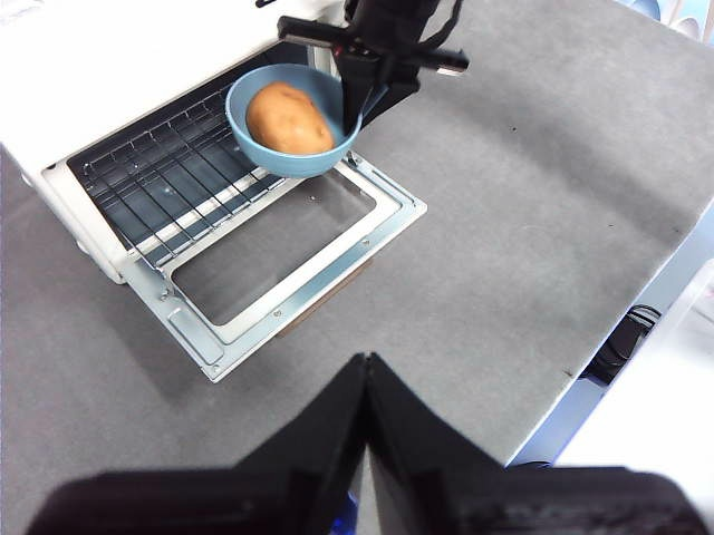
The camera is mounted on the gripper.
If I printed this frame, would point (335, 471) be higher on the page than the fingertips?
no

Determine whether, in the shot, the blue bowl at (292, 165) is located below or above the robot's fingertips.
above

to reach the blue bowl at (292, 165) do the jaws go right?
no

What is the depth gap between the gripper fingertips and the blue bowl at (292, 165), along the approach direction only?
14.8 inches

